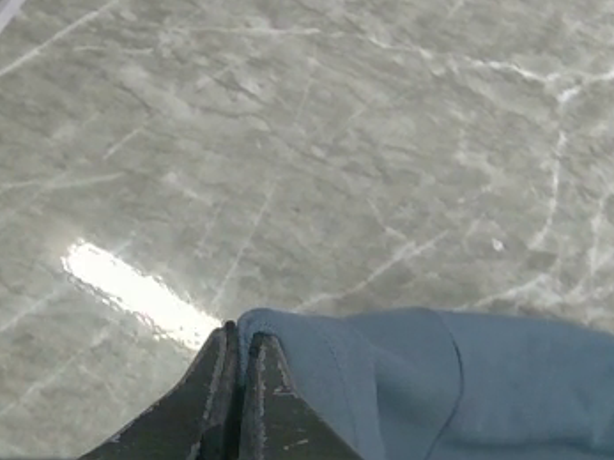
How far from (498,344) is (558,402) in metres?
0.045

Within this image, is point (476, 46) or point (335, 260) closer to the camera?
point (335, 260)

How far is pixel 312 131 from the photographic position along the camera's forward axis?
0.431 meters

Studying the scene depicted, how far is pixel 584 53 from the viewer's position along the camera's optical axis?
486 millimetres

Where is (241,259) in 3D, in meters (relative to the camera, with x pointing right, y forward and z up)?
(-0.038, 0.403, -0.017)

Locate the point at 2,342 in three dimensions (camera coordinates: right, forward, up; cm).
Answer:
(-16.5, 36.5, -6.1)

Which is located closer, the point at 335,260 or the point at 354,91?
the point at 335,260

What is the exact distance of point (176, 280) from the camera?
15.46 inches

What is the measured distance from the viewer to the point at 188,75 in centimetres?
42.4

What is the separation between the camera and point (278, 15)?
44.5cm

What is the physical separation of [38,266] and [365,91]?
0.739 feet

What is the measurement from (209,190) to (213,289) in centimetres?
5.9

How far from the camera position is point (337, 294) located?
410mm

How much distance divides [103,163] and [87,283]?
71 mm

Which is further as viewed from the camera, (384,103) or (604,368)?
(384,103)

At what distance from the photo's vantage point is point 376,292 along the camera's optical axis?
1.361ft

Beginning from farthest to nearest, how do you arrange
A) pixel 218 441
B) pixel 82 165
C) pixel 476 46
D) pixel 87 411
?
pixel 476 46
pixel 82 165
pixel 87 411
pixel 218 441

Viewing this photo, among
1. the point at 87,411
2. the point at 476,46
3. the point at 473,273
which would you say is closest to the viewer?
the point at 87,411

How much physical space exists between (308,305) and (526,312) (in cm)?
13.8

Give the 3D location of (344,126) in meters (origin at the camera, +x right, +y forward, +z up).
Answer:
(0.023, 0.436, 0.064)

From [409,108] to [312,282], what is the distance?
0.130 meters

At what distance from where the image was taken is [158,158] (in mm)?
407

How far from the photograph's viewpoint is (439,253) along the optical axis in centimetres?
42.9
